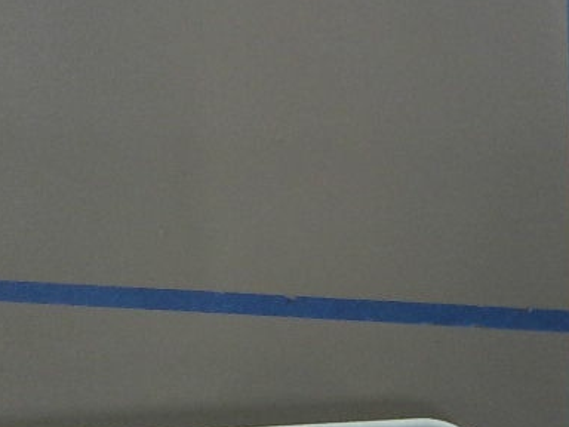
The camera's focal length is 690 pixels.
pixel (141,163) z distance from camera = 33.2 cm.
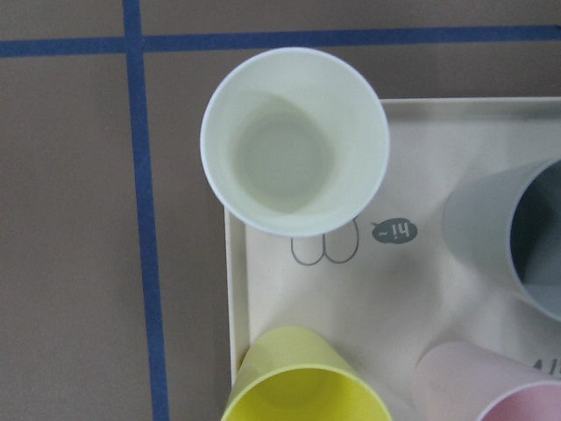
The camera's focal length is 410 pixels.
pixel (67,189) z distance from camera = 23.9 cm.
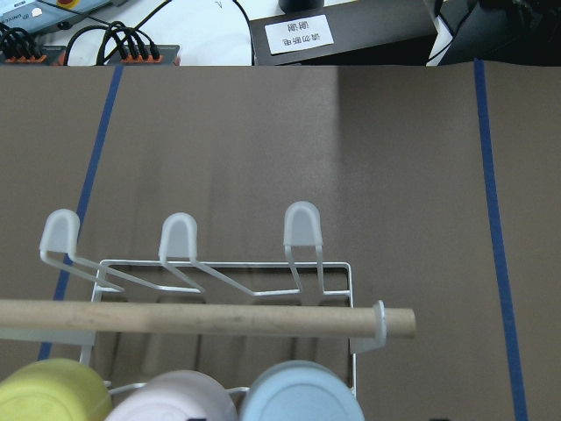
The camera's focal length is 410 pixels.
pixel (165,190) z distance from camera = 40.7 cm.
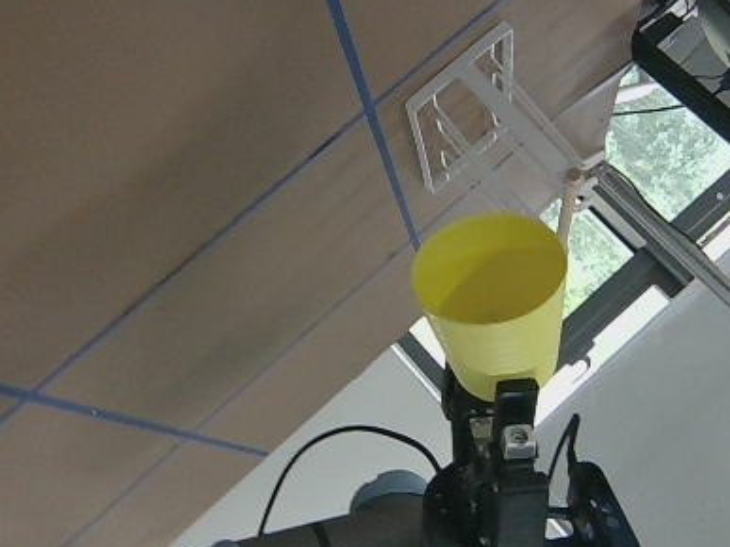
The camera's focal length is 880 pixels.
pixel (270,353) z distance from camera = 115.3 cm.
